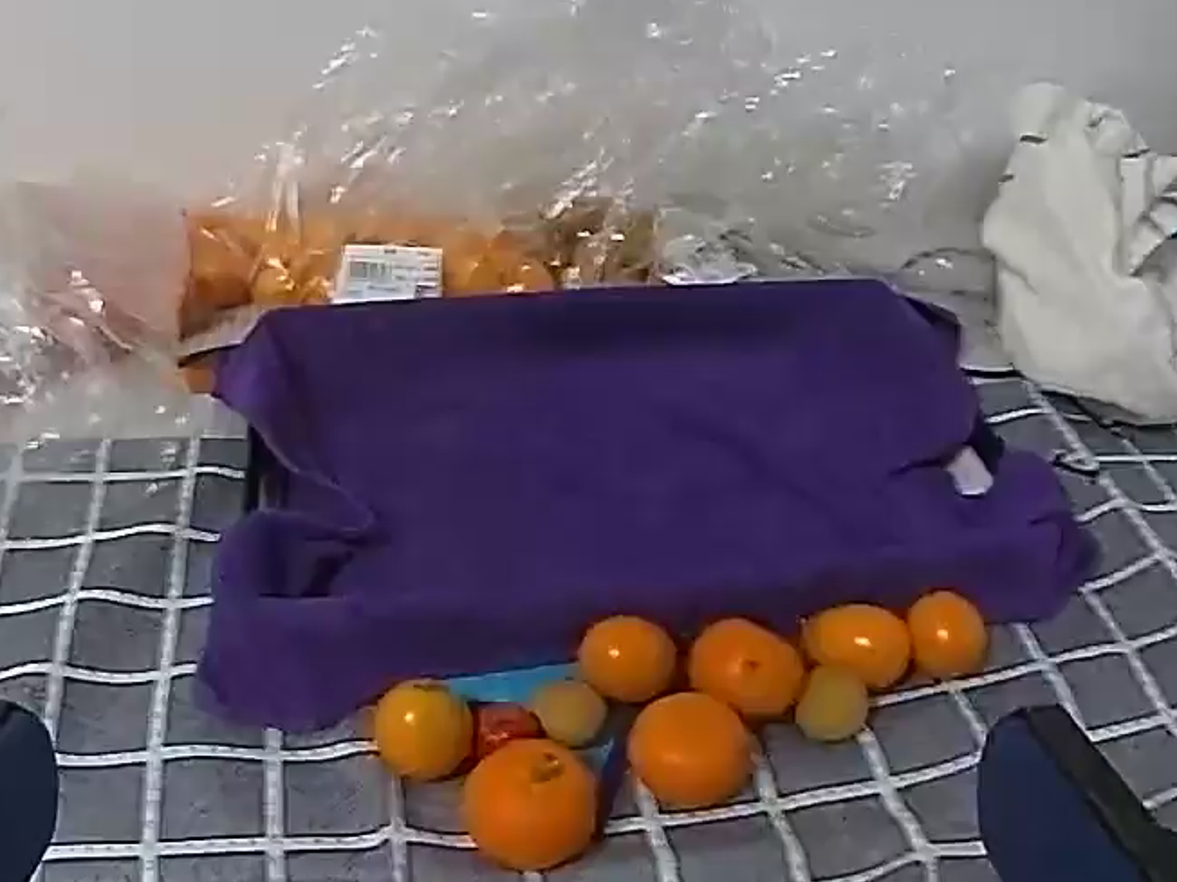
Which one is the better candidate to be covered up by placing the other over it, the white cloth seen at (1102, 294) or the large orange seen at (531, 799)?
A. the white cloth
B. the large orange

B.

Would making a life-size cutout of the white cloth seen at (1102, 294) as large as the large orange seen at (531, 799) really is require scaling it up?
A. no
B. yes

A.

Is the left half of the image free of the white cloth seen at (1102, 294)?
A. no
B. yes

B.

